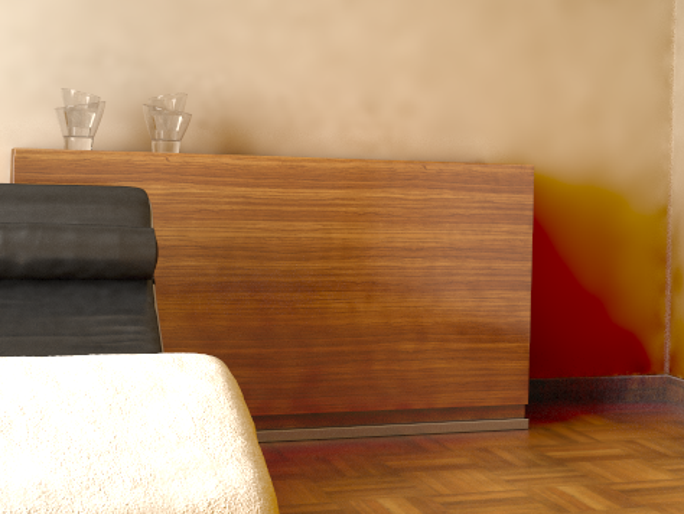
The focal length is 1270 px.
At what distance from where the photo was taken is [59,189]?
11.2 feet

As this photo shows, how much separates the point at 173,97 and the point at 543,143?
1.47 metres

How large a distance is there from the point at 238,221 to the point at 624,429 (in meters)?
1.50

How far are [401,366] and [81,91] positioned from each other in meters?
1.40

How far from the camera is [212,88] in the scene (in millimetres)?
4444

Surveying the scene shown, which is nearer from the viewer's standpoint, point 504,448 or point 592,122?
point 504,448

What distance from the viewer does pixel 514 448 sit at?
4.07 meters

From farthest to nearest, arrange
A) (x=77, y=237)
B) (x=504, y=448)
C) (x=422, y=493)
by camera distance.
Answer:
(x=504, y=448) > (x=422, y=493) > (x=77, y=237)

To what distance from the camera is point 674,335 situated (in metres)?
4.93

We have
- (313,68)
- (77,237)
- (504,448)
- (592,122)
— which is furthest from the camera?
(592,122)

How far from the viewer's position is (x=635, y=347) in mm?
4947

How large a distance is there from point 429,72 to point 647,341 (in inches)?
53.9

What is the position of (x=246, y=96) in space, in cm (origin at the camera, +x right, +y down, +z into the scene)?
(-33, -56, 448)

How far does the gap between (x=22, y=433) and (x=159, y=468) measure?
0.73ft

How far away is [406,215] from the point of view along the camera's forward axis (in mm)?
4196

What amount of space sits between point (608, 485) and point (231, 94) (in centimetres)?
187

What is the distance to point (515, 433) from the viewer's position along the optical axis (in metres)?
4.30

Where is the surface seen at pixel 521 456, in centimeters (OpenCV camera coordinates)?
(55, 61, 395)

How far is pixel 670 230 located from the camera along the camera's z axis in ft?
16.3

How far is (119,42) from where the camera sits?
4350 mm

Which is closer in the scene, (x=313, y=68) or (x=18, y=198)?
(x=18, y=198)

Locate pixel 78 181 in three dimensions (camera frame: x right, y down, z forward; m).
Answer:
(-0.78, -0.23, 3.92)

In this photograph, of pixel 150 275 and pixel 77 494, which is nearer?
pixel 77 494
